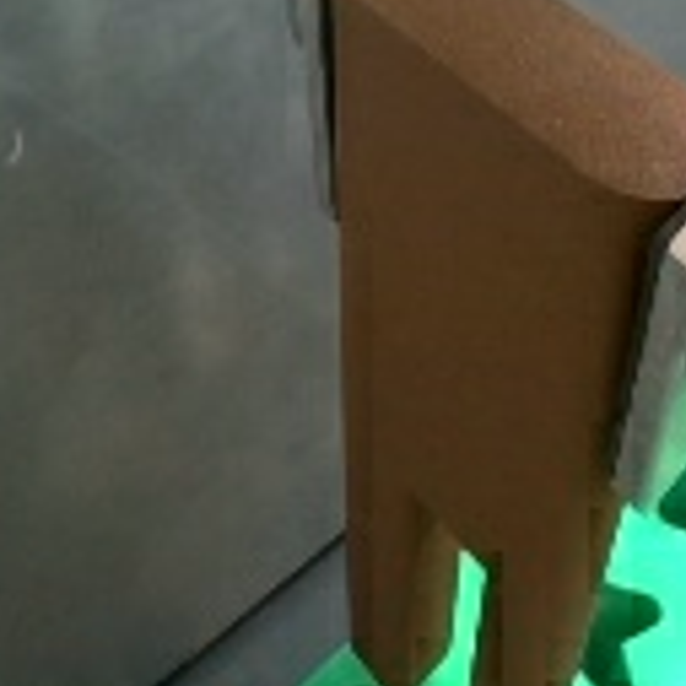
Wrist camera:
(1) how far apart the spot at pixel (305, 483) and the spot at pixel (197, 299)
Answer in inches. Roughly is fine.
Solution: 3 inches
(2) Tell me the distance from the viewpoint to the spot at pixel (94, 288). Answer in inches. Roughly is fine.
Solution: 12 inches
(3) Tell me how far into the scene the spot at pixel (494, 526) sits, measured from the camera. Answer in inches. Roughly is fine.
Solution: 6 inches
